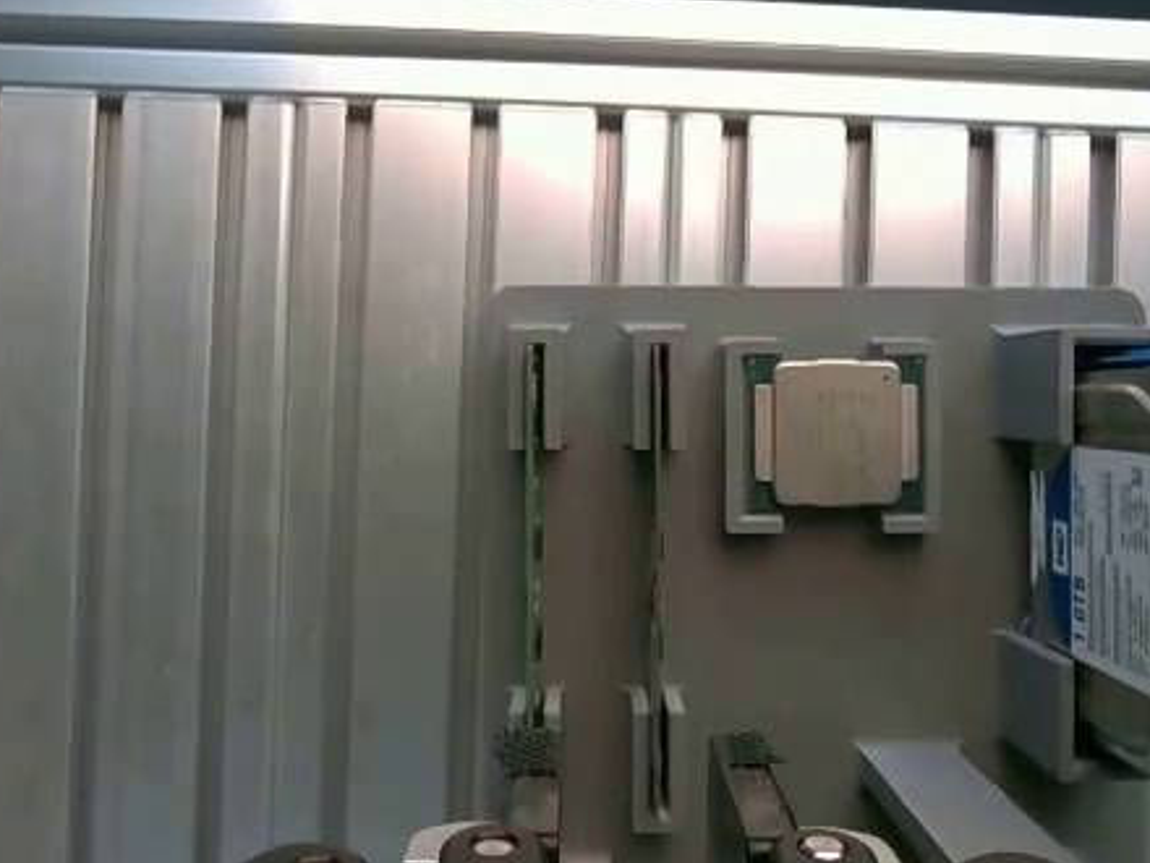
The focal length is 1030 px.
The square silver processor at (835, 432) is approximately 0.038 m in width.
